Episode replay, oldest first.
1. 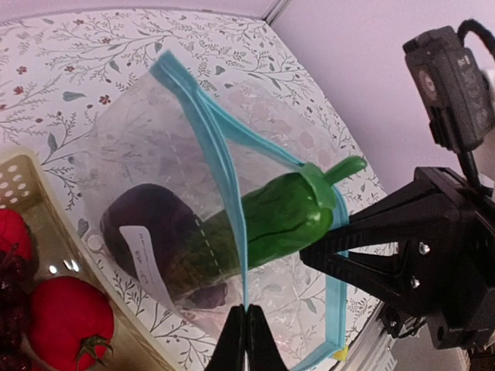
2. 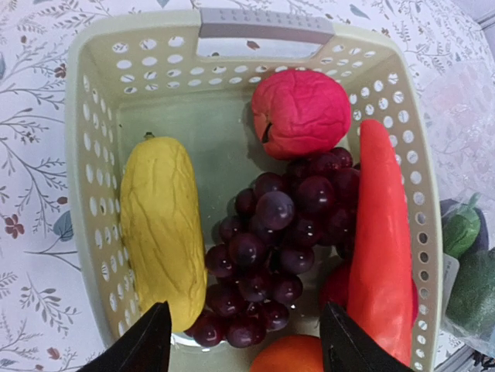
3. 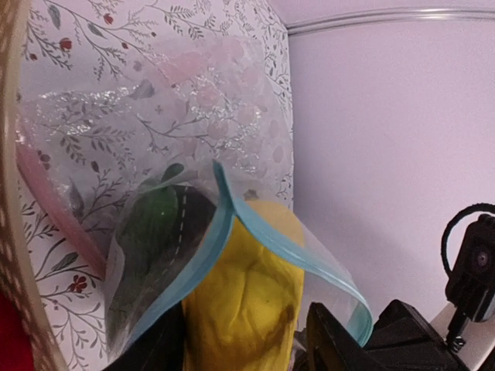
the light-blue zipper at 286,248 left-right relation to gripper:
Right.
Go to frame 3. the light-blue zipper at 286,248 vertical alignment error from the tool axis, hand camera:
Up 3 cm.
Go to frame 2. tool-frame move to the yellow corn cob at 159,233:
Left 5 cm, then up 1 cm, then forward 4 cm.
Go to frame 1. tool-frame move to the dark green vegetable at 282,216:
Right 1 cm, then up 3 cm, then forward 3 cm.
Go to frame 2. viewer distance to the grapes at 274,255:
15 cm.
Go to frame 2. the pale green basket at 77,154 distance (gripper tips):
9 cm.
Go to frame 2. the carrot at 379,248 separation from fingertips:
7 cm.
